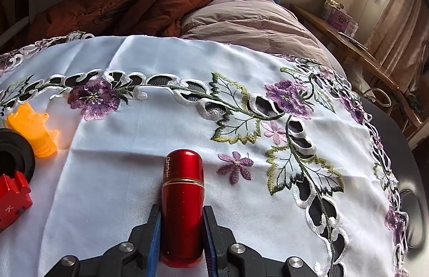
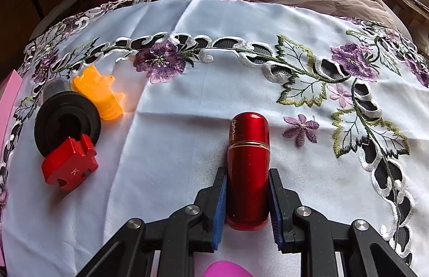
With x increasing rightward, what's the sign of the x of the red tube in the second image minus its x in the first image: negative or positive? positive
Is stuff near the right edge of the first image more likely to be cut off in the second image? yes
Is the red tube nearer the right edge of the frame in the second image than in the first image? yes
